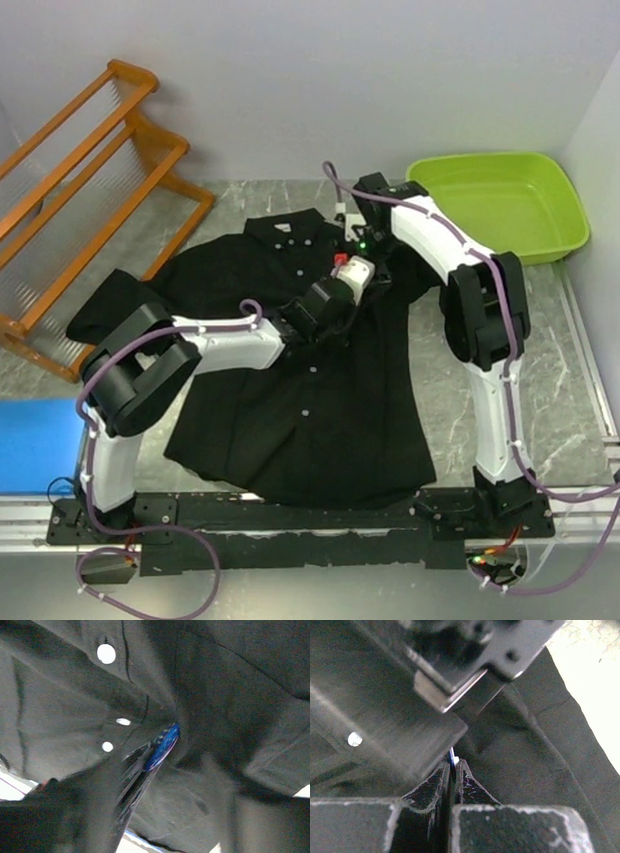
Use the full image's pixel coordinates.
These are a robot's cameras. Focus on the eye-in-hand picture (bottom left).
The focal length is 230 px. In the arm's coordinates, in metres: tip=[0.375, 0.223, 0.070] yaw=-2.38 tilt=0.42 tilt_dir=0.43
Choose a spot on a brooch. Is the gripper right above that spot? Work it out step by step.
Brooch: at (162, 745)
Spot straight below the gripper: (183, 722)
Offset right in the picture ≈ -0.009 m
Offset up in the picture ≈ -0.009 m
Picture right, in the arm's axes = (cos(yaw), sin(yaw)) = (cos(-2.38), sin(-2.38)) = (-0.724, -0.690)
Picture up, in the arm's axes = (-sin(yaw), cos(yaw)) = (0.690, -0.724)
Move = offset right × picture right + offset up × picture up = -0.009 × (-0.724, -0.690) + (-0.009) × (0.690, -0.724) = (0.000, 0.013) m
New position = tip + move = (0.375, 0.223) + (0.000, 0.013) = (0.375, 0.236) m
Length of the move = √(0.000² + 0.013²) = 0.013 m
Lined up (within 0.02 m)? 0.013 < 0.02, so yes
